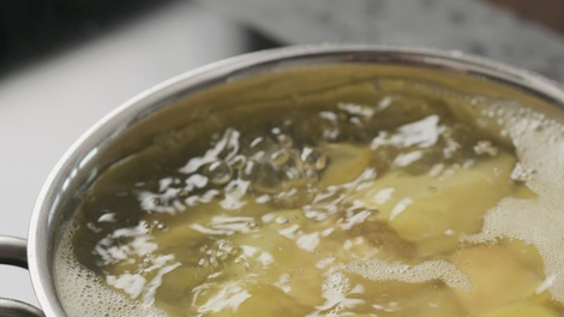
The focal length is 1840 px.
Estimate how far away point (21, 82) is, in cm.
77.2
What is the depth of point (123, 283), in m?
0.55
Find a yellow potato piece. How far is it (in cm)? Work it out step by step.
Location: (439, 202)
Endpoints: (375, 216), (514, 184)
Span in the image = √((514 − 375)² + (216 − 184)²) = 143 px
True span ≈ 4.6 cm
Depth = focal length × true span / span in the image = 1840 × 4.6 / 143 = 59.2 cm
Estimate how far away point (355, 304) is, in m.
0.54
